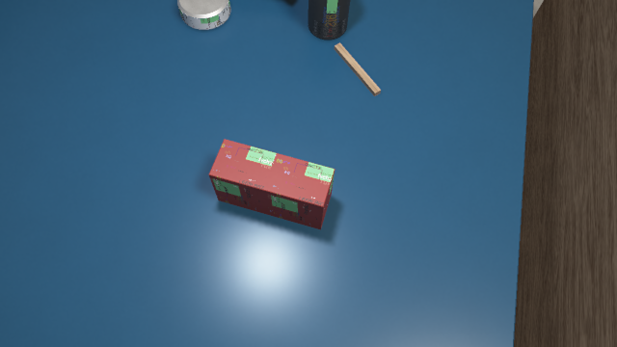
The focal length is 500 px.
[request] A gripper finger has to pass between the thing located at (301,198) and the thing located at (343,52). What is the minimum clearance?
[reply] 0.184 metres.
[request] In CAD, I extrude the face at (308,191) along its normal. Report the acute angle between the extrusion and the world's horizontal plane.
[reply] 90°.
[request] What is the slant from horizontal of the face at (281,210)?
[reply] 90°.
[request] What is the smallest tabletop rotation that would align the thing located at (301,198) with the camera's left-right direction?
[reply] 17°.
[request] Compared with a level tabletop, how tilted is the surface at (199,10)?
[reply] 2°.
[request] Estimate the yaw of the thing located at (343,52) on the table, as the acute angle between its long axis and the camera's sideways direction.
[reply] 57°.
